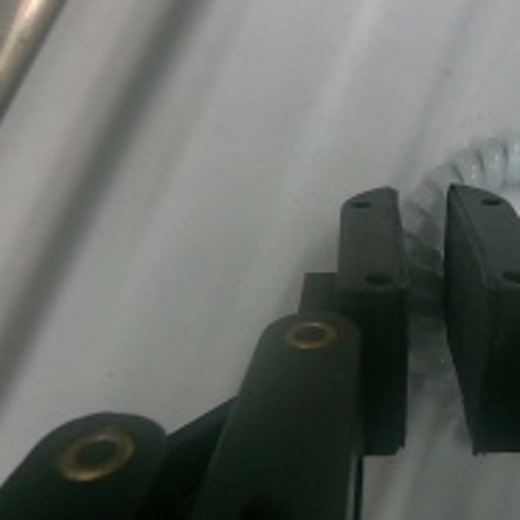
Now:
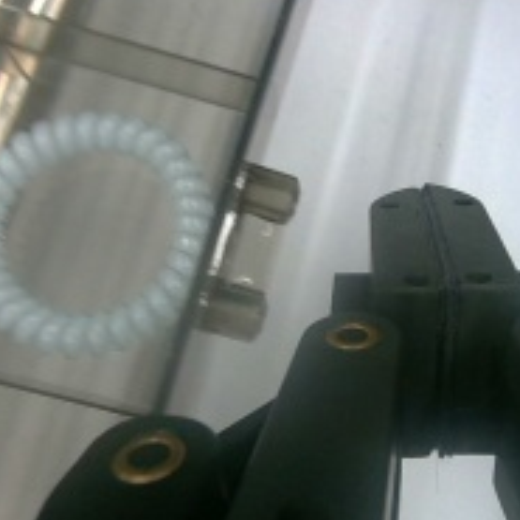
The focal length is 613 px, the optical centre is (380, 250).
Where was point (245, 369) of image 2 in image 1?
[238, 182]
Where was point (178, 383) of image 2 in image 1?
[128, 189]
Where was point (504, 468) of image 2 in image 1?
on the gripper
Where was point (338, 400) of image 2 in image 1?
on the gripper
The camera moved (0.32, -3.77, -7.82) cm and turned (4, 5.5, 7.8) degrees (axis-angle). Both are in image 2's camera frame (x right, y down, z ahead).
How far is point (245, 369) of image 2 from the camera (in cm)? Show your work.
Same point in image 1: (238, 182)
Lens distortion: small
With the camera's turn undone = (238, 182) rotated by (-4, -5.5, -7.8) degrees = (170, 248)
Disparity in y = 248 - 369 = -121 px
Pixels from centre = 248 - 250 = -2 px
Depth = (focal length × move down - pixels from centre × move ahead) / disparity = (613 × (-3.77) - (-2) × (-7.82)) / (-121) = (-2311.01 - 15.64) / (-121) = -2326.65 / (-121) = 19.2 cm
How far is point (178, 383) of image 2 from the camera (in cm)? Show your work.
Same point in image 1: (128, 189)
Lens distortion: small
With the camera's turn undone = (128, 189) rotated by (-4, -5.5, -7.8) degrees = (54, 270)
Disparity in x = 54 - 178 = -124 px
Pixels from centre = 54 - 380 = -326 px
Depth = (focal length × move right - pixels from centre × move ahead) / disparity = (613 × 0.32 - (-326) × (-7.82)) / (-124) = (196.16 - 2549.32) / (-124) = -2353.16 / (-124) = 19.0 cm
